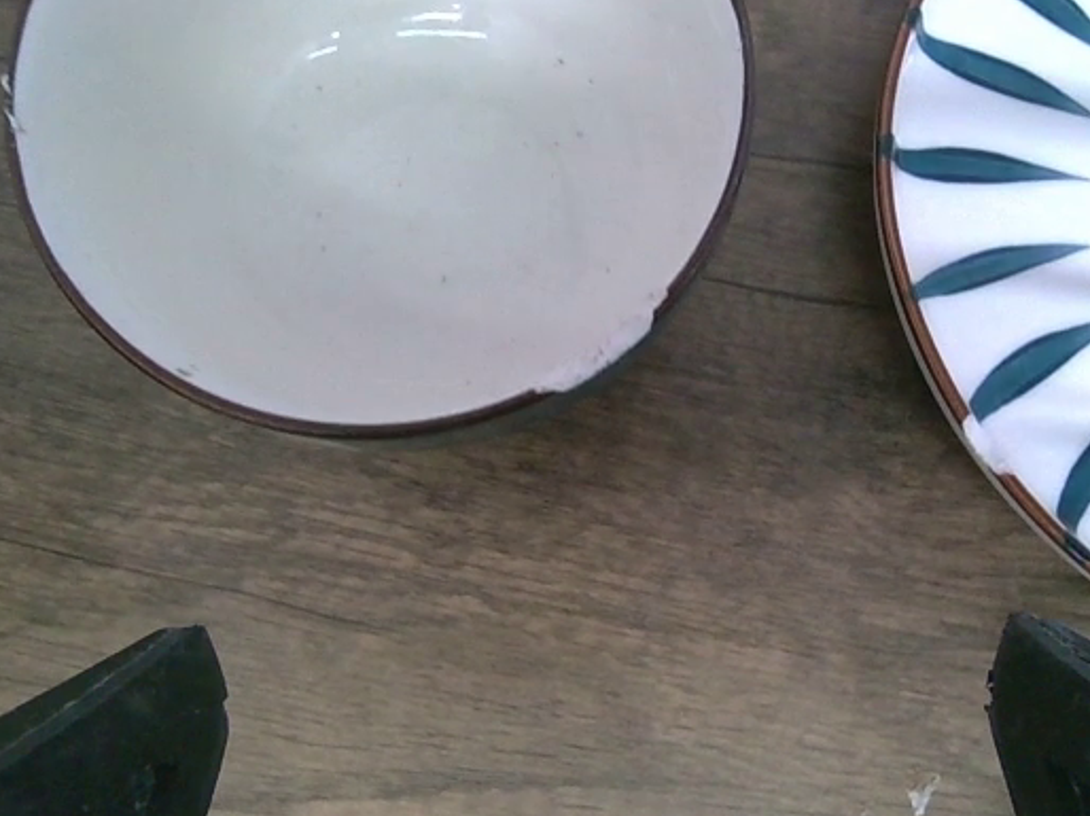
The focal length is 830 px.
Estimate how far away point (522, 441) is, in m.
0.177
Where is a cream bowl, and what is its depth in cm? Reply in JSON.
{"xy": [378, 132], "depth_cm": 17.9}
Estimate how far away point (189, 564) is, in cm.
17.2
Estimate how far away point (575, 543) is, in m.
0.173
